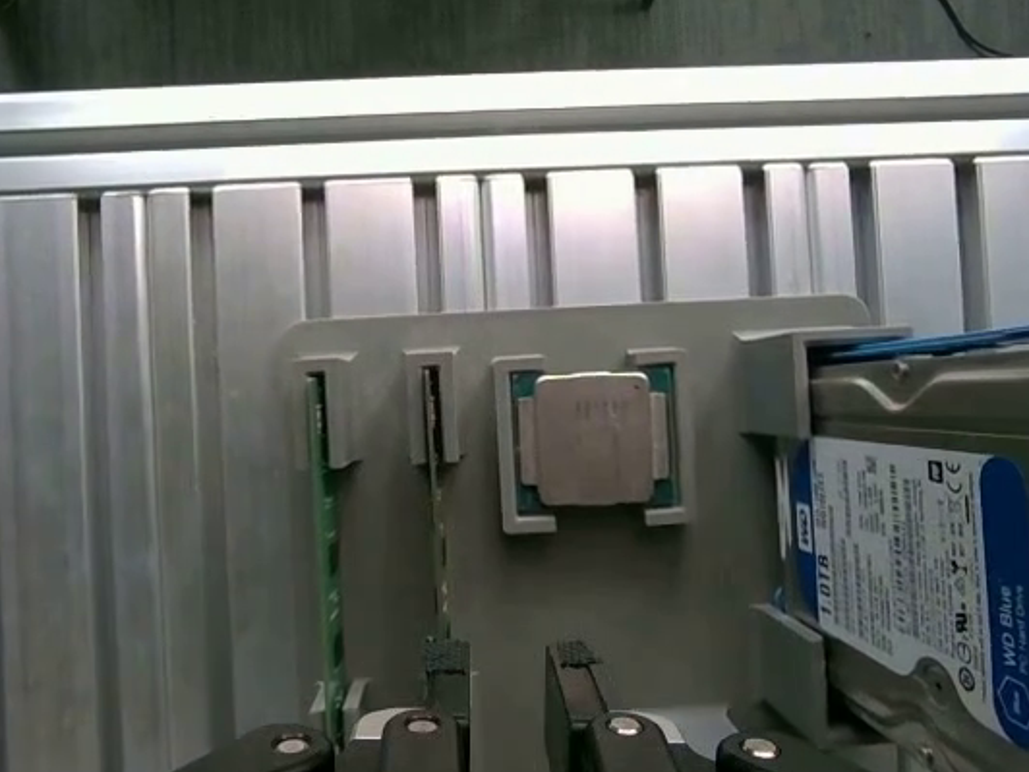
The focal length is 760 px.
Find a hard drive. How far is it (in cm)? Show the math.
Pixel: (939, 552)
Edge pixels: (938, 358), (938, 771)
Size in the image = 771 - 358 = 413 px
True size ≈ 9.8 cm
Depth = focal length × true size / size in the image = 760 × 9.8 / 413 = 18.0 cm
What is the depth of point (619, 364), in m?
0.266
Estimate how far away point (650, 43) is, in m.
1.151
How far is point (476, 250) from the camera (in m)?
0.273
